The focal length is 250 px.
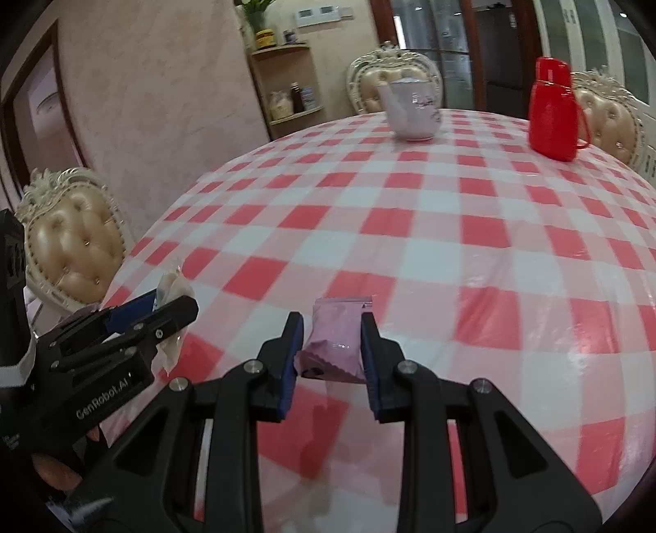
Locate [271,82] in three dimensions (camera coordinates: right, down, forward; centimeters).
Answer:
(-30.1, -88.0, 103.3)

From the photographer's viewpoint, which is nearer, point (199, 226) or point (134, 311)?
point (134, 311)

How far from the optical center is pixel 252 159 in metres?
0.626

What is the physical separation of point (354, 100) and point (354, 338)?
4.492 ft

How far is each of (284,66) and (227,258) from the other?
123.1cm

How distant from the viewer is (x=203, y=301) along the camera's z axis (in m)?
0.235

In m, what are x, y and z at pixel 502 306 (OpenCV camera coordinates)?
(0.133, 0.039, 0.161)

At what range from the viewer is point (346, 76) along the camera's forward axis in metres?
1.135

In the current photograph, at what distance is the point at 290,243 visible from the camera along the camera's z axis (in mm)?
282

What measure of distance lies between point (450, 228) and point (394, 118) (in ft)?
1.088

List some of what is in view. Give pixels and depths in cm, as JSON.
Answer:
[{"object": "pink wrapper", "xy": [338, 340], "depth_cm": 10.5}]

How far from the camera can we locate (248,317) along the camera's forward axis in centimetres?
20.8

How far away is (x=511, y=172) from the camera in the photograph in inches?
12.74

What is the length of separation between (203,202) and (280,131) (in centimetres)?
77.2

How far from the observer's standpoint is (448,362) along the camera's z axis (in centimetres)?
14.2

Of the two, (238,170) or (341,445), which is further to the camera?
(238,170)

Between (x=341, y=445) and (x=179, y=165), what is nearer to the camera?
(x=341, y=445)

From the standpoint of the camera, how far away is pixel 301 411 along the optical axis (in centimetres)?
13.7
